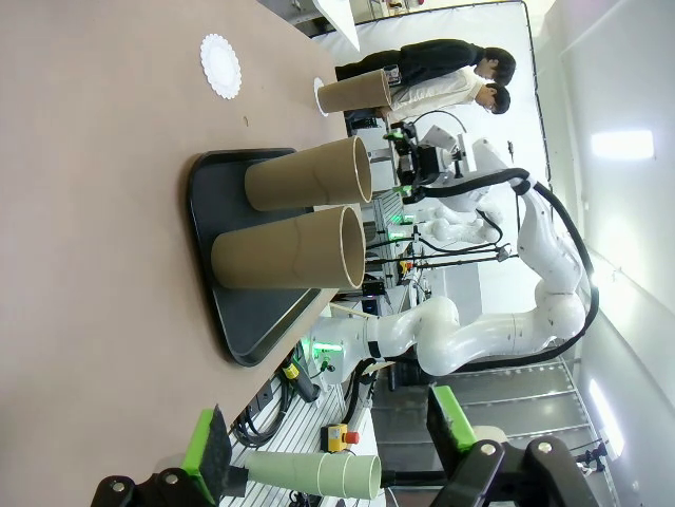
point (78, 336) range from camera (m): 0.24
distant one of point (647, 241), point (605, 343): point (605, 343)
camera-to-point (545, 81) distance (m): 3.66
straight-line distance point (647, 241) to point (545, 81) (m): 2.21
camera range to point (297, 300) (m): 0.64
sensor-to-point (455, 17) distance (m): 2.75
point (622, 346) distance to camera (m): 3.07
